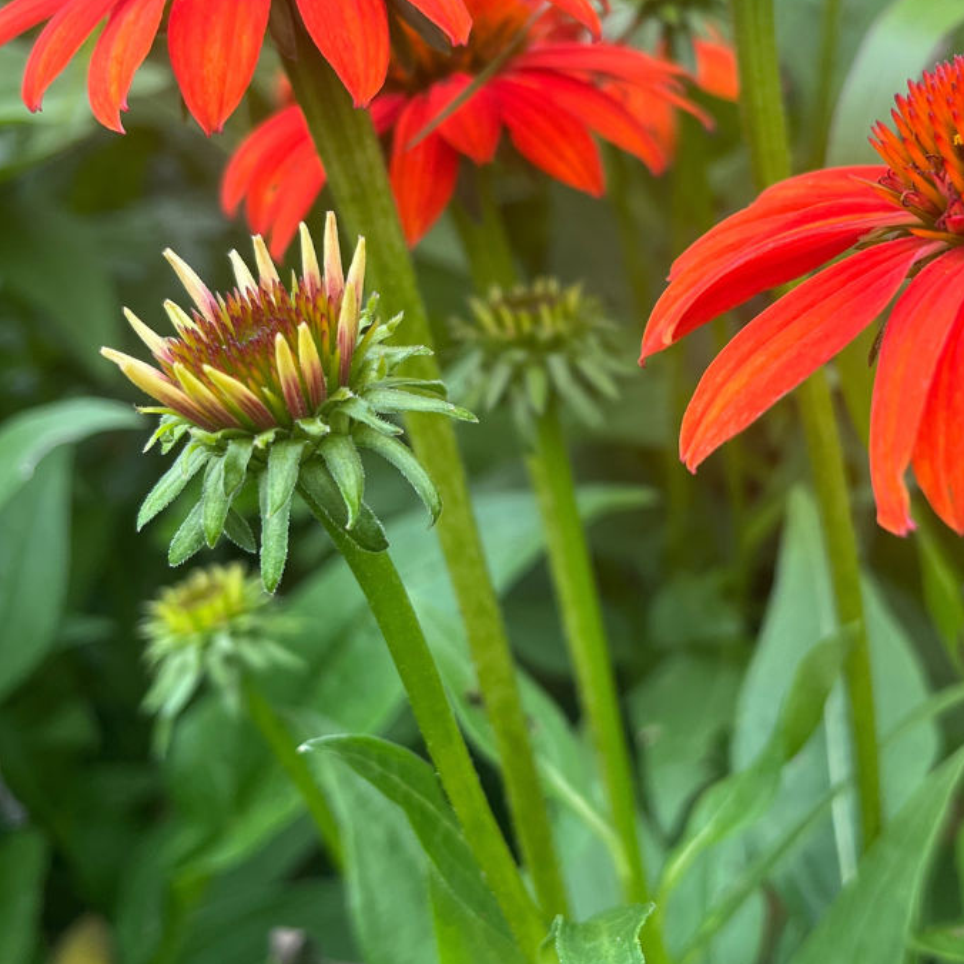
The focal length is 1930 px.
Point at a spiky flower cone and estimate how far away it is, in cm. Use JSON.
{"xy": [278, 401], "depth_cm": 21.9}
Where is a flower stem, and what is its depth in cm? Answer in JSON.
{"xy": [813, 392], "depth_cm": 29.2}
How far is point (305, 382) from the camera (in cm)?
21.9
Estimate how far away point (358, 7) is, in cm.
23.5
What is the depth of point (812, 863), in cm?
36.7
